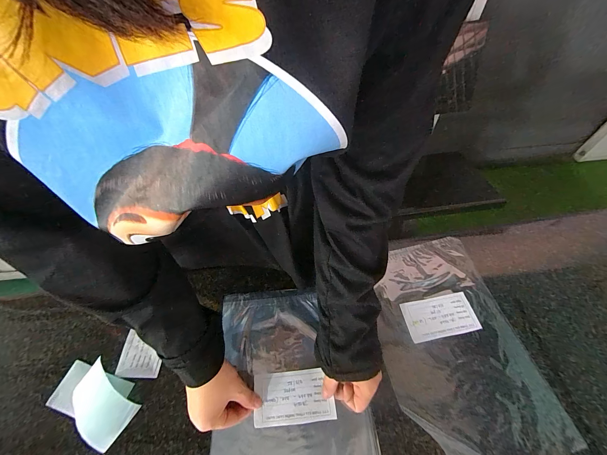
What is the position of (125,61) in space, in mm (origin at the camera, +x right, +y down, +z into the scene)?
(-83, -77, 121)

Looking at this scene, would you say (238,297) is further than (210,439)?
Yes

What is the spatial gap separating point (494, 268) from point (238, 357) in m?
0.440

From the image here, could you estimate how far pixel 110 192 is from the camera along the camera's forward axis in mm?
164

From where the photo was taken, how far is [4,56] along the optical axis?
0.107 meters

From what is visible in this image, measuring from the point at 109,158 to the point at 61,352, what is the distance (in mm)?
430

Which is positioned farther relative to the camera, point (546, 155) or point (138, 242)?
point (546, 155)

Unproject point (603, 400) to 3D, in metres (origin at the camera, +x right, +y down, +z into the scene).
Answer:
(0.378, 0.219, 0.326)

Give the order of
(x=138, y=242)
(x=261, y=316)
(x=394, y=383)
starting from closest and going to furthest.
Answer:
(x=138, y=242), (x=394, y=383), (x=261, y=316)

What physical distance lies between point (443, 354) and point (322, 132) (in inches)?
15.00

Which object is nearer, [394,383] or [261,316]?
[394,383]

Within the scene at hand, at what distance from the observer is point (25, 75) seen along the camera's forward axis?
113 mm

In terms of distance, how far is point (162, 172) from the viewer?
0.487 feet

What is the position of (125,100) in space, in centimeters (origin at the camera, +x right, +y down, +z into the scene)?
(-8.9, -6.3, 12.9)

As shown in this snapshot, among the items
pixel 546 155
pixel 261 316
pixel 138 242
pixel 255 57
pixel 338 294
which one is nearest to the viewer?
pixel 255 57

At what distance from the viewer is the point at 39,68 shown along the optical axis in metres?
0.112

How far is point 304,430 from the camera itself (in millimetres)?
328

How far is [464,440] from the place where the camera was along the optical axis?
1.028 ft

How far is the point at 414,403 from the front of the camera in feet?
1.105

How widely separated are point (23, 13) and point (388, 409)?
0.451 meters

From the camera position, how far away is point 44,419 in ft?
1.147

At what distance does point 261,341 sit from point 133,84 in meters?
0.354

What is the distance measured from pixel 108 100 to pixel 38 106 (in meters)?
0.031
